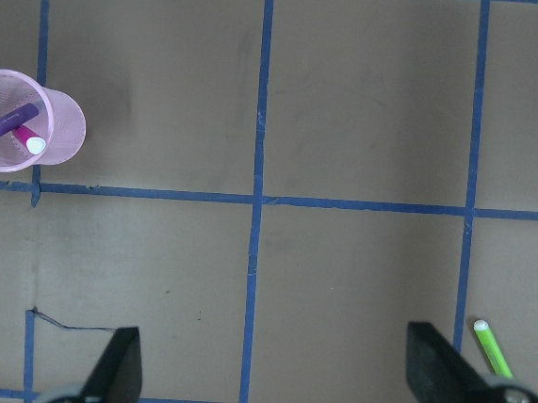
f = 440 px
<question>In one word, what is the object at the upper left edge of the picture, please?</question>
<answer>Cup</answer>
<question>Moving forward 49 centimetres along where it's aimed, does the hand stay short of the cup seen at (67, 125)? Reply YES or NO.</question>
<answer>NO.</answer>
<question>how far sideways is the cup seen at (67, 125) from the tool tip
A rough figure will do. Spell it out.</question>
<answer>Left by eighteen centimetres.</answer>
<question>Looking at the image, is the pink pen seen at (27, 137) situated on the gripper's left or right?</question>
<answer>Left.</answer>
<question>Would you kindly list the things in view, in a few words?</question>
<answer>Cup, markers, blue tape, gripper fingers</answer>
<question>What's the forward offset of the pink pen seen at (27, 137) from the fingertips along the tool axis? A rough figure will do. Spell it out.</question>
<answer>Twenty-five centimetres.</answer>
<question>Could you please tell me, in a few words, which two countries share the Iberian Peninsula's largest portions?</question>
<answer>Spain and Portugal</answer>
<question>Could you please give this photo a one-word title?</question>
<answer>Tabletop</answer>
